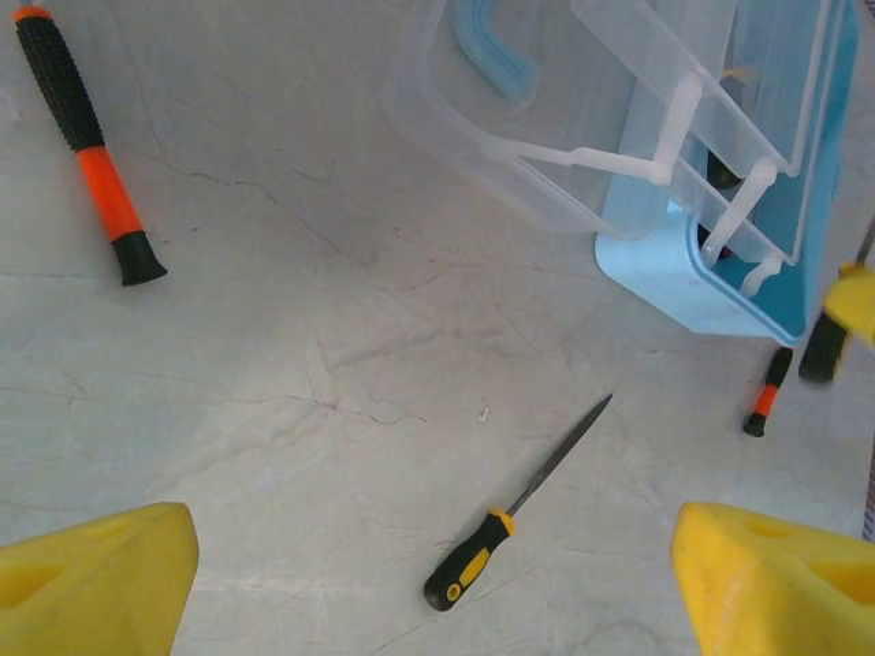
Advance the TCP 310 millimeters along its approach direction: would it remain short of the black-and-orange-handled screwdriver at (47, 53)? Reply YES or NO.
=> NO
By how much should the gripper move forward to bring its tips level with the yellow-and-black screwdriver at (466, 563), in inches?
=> 4.9 inches along the approach axis.
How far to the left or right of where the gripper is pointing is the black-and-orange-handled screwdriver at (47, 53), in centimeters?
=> 12.7 centimeters left.
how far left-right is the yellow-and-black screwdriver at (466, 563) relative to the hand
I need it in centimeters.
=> Roughly 1.8 centimeters right.
